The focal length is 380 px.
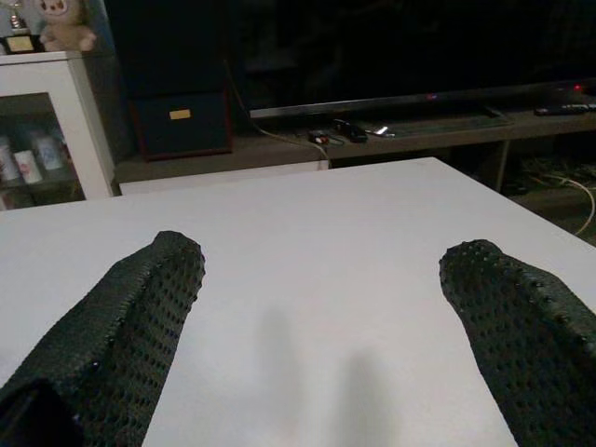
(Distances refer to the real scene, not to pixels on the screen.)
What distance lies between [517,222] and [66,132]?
3.152 feet

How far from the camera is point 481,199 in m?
0.420

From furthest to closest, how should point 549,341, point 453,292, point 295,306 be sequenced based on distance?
point 295,306
point 453,292
point 549,341

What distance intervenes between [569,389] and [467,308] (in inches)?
1.22

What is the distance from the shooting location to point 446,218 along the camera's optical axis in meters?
0.386

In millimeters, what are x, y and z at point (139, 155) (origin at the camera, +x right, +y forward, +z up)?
(-449, 1061, 185)

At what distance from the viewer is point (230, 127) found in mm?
988

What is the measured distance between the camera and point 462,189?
1.477 ft

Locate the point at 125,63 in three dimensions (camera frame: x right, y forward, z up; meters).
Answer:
(-0.412, 0.891, 0.372)

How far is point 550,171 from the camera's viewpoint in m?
1.265

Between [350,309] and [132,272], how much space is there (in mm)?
212

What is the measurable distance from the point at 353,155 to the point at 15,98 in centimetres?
82.2

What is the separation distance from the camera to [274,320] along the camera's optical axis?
0.263 m

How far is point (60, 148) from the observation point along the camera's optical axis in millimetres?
1019

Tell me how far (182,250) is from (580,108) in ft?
4.665

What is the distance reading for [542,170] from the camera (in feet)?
4.141

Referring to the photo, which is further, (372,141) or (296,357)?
(372,141)

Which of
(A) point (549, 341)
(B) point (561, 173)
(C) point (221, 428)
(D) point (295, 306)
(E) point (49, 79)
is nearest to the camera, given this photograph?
(A) point (549, 341)

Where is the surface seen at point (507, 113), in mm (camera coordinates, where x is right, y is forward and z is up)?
(664, 1201, 343)

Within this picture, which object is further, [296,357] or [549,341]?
[296,357]

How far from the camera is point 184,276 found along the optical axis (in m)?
0.091

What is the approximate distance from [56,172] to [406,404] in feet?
3.606

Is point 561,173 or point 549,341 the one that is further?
point 561,173
